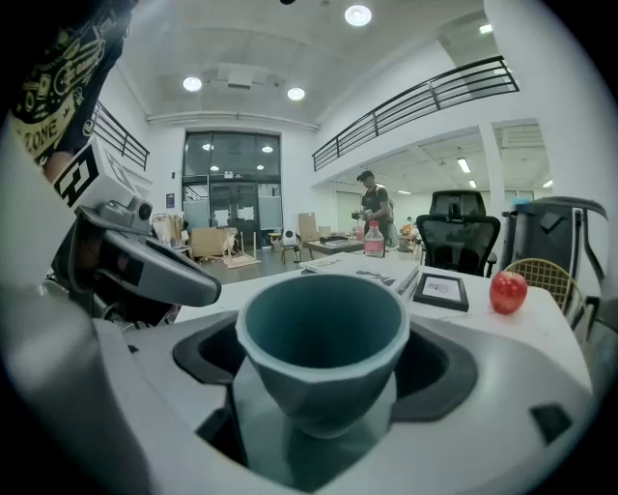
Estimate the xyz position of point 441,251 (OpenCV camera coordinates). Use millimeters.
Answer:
(875, 53, 811)

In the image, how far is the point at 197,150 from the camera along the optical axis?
3.690 m

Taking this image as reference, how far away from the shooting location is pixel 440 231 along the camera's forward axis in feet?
2.423

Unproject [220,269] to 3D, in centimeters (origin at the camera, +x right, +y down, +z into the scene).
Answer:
(-207.6, 56.4, 295.1)

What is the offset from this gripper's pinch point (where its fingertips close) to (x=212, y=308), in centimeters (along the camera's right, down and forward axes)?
(-20.3, 8.2, 15.1)

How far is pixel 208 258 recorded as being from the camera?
12.313 feet

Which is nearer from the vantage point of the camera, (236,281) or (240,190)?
(236,281)

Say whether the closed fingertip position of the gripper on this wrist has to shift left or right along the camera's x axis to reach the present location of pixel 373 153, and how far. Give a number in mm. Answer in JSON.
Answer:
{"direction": "right", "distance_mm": 1374}

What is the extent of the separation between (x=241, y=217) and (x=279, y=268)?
9.447 feet

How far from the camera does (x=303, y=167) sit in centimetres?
525.3

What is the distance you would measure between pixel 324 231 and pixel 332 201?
133.3 centimetres

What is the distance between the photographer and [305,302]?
0.085m

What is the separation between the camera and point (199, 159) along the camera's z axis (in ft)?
12.385

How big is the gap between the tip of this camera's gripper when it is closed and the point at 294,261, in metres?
3.322

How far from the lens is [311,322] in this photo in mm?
88

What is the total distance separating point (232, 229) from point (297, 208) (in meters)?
2.430

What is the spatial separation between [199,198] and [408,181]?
726.3cm

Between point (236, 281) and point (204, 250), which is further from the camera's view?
point (204, 250)

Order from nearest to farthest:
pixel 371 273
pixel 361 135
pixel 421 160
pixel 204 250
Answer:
pixel 371 273, pixel 421 160, pixel 361 135, pixel 204 250

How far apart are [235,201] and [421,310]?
541.4 centimetres

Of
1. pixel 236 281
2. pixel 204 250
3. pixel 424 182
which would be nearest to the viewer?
pixel 236 281

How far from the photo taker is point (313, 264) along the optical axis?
39.8cm

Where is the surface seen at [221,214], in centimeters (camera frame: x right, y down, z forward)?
(-305.3, -100.0, 438.0)

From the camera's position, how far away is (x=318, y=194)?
5.682 meters

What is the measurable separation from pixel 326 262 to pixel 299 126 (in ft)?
20.889

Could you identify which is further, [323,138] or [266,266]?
[323,138]

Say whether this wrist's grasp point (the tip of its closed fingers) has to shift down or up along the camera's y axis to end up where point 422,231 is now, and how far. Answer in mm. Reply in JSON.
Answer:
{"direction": "up", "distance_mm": 138}
